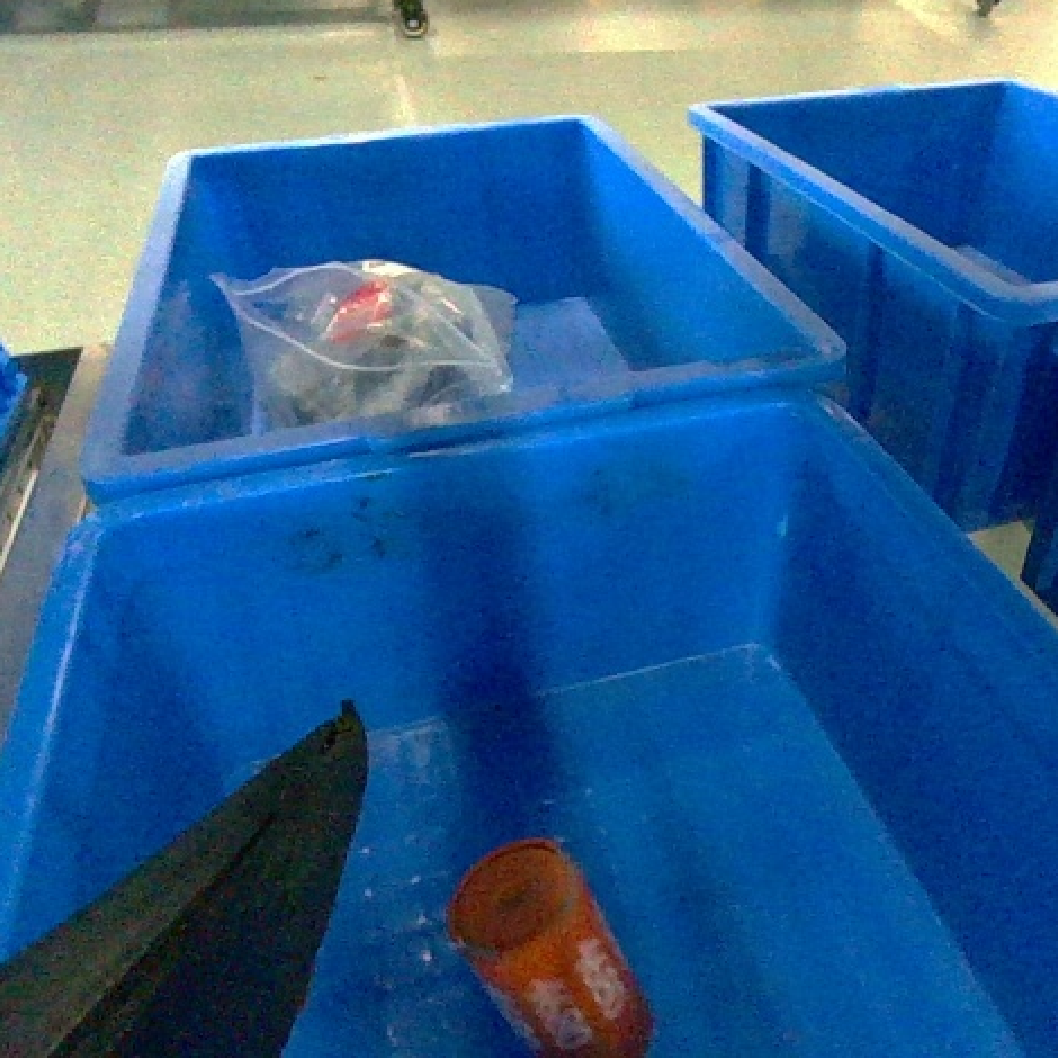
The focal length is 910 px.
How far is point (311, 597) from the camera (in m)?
0.392
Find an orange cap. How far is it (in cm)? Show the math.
Position in the image: (545, 953)
Opposite edges: (489, 994), (611, 932)
Span in the image = sqrt((611 - 489)^2 + (994 - 932)^2) = 137 px
Physical span: about 4.3 cm
Distance from the camera = focal length * physical span / span in the image = 910 * 4.3 / 137 = 28.6 cm
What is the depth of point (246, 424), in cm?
65.6
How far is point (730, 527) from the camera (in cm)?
44.1
